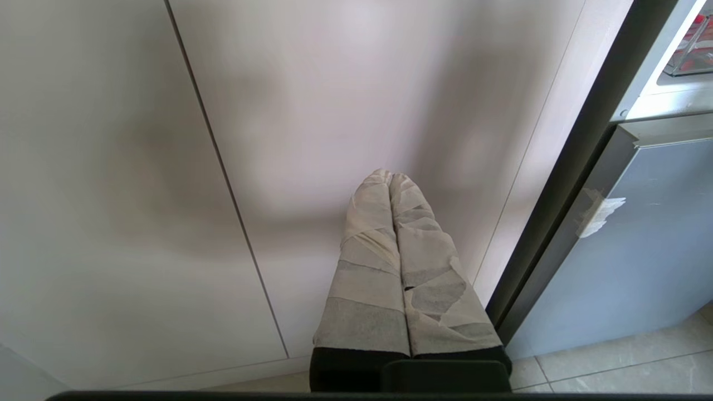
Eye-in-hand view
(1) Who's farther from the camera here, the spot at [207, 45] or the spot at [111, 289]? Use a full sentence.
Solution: In this photo, of the spot at [207, 45] and the spot at [111, 289], the more distant one is the spot at [111, 289].
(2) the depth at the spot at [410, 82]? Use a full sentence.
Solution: The spot at [410, 82] lies at roughly 44.1 centimeters from the camera.
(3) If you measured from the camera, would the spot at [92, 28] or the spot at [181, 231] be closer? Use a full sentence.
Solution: Of the spot at [92, 28] and the spot at [181, 231], nearest the camera position is the spot at [92, 28].
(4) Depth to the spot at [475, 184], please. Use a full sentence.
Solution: The z-distance from the camera to the spot at [475, 184] is 60.2 centimeters.
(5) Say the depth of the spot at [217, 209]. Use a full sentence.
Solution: The distance between the lens and the spot at [217, 209] is 51.9 centimeters.
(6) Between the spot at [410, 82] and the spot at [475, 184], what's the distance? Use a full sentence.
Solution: The straight-line distance between the spot at [410, 82] and the spot at [475, 184] is 23.8 centimeters.
